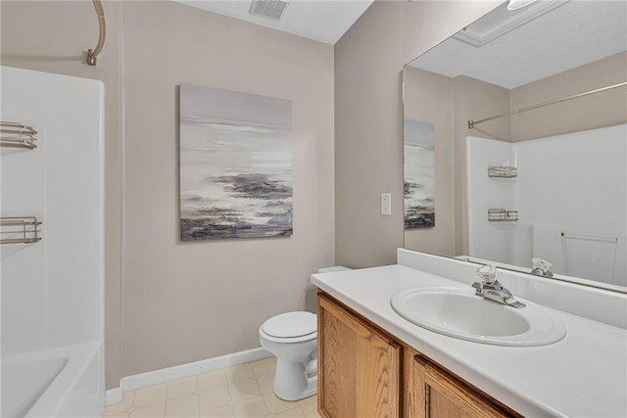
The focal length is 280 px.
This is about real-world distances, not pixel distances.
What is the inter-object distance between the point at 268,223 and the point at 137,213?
2.73 ft

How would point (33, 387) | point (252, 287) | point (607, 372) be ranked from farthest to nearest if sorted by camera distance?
1. point (252, 287)
2. point (33, 387)
3. point (607, 372)

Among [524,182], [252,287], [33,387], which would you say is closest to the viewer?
[524,182]

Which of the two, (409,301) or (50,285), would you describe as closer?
(409,301)

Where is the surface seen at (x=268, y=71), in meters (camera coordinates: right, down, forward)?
(-0.33, -1.03, 2.08)

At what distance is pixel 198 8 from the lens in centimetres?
187

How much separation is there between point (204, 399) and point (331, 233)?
1397mm

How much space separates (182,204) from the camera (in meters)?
1.81

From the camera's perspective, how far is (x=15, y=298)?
138 centimetres

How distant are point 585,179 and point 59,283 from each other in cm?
232

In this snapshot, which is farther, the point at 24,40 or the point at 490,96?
the point at 24,40

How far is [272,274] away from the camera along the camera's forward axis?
211 cm

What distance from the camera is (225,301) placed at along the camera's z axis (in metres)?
1.96

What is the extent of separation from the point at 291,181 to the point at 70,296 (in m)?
1.47

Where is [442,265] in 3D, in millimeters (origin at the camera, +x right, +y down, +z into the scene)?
(608, 268, 1312)

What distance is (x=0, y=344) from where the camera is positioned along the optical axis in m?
1.36

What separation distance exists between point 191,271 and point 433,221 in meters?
1.54

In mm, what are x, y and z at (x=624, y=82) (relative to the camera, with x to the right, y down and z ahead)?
(887, -360, 793)

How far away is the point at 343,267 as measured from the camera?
7.20 feet

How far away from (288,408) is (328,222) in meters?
1.29

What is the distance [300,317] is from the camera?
1775 millimetres

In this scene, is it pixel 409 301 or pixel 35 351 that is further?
pixel 35 351

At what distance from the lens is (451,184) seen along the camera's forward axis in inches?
52.2
